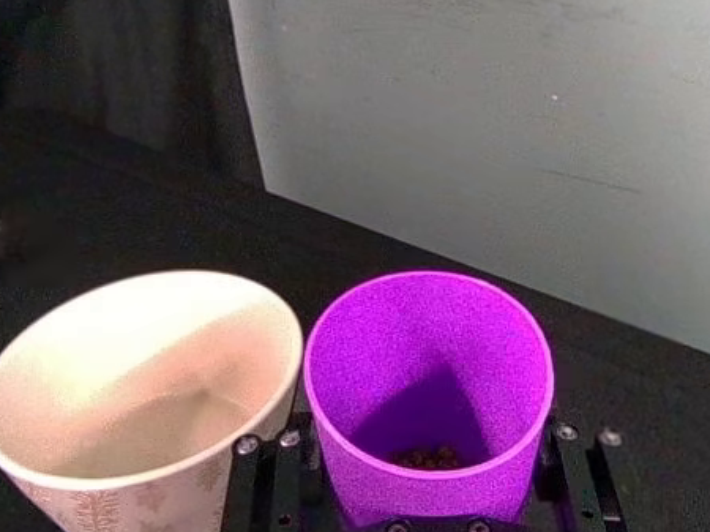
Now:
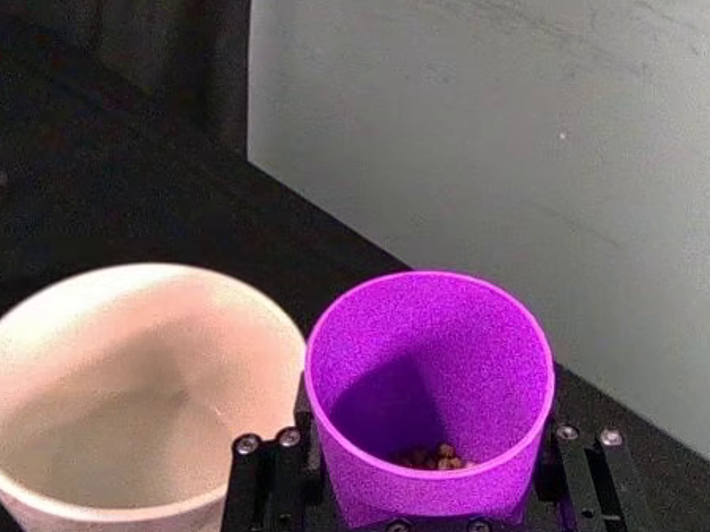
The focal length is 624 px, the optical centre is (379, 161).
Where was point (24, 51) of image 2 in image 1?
[34, 134]
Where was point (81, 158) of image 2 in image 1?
[94, 214]
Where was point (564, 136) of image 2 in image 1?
[555, 97]
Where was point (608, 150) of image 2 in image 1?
[601, 100]
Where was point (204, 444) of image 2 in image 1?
[226, 433]
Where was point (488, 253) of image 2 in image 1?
[513, 230]
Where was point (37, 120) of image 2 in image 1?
[51, 190]
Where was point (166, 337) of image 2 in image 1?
[174, 341]
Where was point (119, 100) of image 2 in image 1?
[125, 157]
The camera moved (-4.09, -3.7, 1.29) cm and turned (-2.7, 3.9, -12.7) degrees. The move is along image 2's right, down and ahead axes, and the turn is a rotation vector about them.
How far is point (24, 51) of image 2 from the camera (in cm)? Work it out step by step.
Match in image 1: (34, 134)
Lens distortion: small
With the camera's turn undone = (34, 134) rotated by (2.7, -3.9, 12.7) degrees = (-7, 19)
Disparity in y = 19 - 51 = -32 px
Pixels from centre = 19 - 161 = -142 px
Depth = (focal length * move down - pixels from centre * move ahead) / disparity = (624 * (-3.7) - (-142) * 1.29) / (-32) = (-2308.8 - (-183.18)) / (-32) = -2125.62 / (-32) = 66.4 cm
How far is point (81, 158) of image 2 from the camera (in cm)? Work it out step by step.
Match in image 1: (94, 214)
Lens distortion: small
With the camera's turn undone = (94, 214) rotated by (2.7, -3.9, 12.7) degrees = (40, 115)
Disparity in y = 115 - 158 = -43 px
Pixels from centre = 115 - 161 = -46 px
Depth = (focal length * move down - pixels from centre * move ahead) / disparity = (624 * (-3.7) - (-46) * 1.29) / (-43) = (-2308.8 - (-59.34)) / (-43) = -2249.46 / (-43) = 52.3 cm
